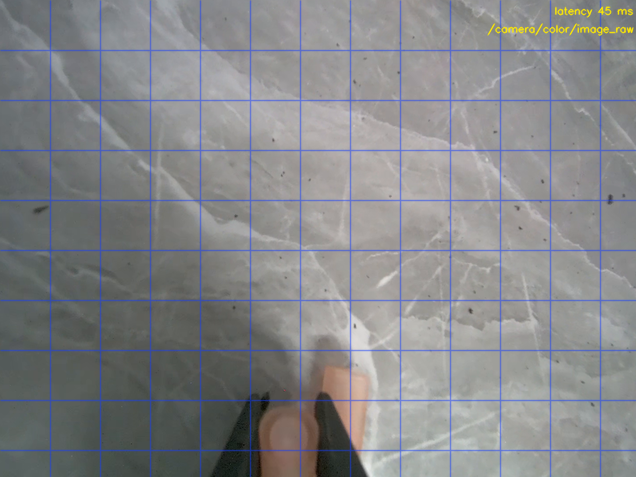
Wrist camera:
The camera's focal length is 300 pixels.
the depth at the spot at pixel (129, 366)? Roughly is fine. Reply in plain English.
Roughly 83 mm.
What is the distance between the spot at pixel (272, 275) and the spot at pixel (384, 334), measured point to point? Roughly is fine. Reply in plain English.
Just about 51 mm.
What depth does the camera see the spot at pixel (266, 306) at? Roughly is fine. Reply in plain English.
103 mm from the camera.
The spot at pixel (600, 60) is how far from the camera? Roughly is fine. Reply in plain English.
Maybe 221 mm.
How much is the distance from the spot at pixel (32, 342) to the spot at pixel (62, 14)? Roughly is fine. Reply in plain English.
~93 mm
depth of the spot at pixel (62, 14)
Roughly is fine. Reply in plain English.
Estimated at 87 mm.
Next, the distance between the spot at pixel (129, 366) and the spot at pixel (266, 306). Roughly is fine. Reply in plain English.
Around 44 mm, point to point.
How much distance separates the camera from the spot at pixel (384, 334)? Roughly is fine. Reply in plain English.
Close to 122 mm.
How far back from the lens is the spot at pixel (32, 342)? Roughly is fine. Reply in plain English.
74 mm, roughly.
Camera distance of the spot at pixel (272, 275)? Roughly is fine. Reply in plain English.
Looks like 105 mm.
